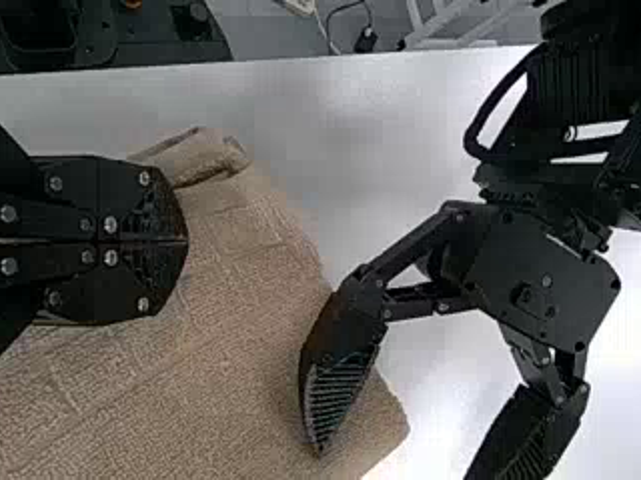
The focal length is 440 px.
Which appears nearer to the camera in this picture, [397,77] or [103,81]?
[103,81]

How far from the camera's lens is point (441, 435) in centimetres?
30.8

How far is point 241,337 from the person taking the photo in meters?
0.224

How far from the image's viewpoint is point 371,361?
20.3 centimetres

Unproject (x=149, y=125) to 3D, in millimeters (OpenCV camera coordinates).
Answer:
(-92, -62, 236)

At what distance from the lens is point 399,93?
0.337m

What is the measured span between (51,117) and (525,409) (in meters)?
0.291

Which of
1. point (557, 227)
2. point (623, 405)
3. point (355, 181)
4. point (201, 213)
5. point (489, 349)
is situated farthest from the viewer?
point (623, 405)

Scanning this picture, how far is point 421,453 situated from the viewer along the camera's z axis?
297mm

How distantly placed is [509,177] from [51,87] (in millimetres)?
236

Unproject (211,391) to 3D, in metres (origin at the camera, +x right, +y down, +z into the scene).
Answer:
(-0.053, 0.073, 0.213)

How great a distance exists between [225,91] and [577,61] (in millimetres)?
195

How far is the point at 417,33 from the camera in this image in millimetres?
1332

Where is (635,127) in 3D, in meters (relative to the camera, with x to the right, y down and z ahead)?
(0.126, -0.045, 0.169)

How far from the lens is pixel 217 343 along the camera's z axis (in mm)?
219

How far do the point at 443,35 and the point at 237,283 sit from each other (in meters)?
1.551

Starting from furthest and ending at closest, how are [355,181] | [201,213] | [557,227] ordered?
[355,181] > [201,213] > [557,227]

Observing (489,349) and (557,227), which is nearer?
(557,227)

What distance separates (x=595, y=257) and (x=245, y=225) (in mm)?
172

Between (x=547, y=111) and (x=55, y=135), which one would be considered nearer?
(x=55, y=135)

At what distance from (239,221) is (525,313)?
14.6 cm

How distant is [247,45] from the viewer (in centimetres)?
118.6

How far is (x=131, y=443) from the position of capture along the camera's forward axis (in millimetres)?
194
